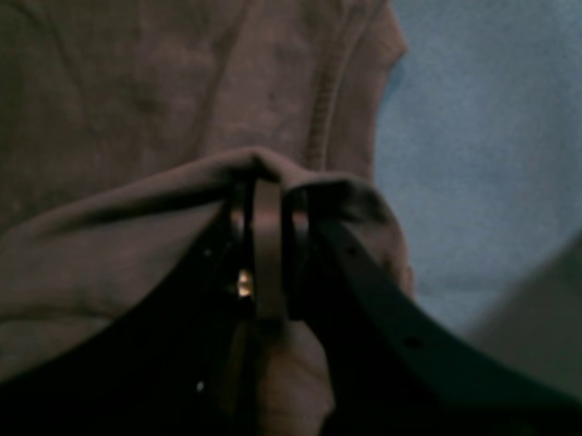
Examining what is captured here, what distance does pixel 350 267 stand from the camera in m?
0.078

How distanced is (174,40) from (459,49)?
0.121 m

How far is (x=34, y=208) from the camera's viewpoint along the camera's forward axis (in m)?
0.145

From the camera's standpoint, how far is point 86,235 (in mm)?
132

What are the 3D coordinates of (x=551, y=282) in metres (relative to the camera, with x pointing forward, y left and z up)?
(0.142, -0.108, -0.027)

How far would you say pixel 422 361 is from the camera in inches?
2.11

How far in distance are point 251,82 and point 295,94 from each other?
0.062ft

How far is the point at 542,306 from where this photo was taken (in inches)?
5.60

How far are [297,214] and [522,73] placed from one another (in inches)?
4.59

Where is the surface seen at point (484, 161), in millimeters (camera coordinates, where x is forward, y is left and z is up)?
(141, -80, 23)

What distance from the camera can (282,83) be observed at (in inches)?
5.33

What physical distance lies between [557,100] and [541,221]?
4.9 centimetres

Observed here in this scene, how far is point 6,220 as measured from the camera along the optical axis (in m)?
0.146

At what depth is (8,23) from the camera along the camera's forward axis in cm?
14.9

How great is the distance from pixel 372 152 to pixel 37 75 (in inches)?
6.14

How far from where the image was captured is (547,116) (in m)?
0.138

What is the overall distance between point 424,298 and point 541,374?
5.7cm

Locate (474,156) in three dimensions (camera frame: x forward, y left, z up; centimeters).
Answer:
(14.1, -7.6, 2.6)
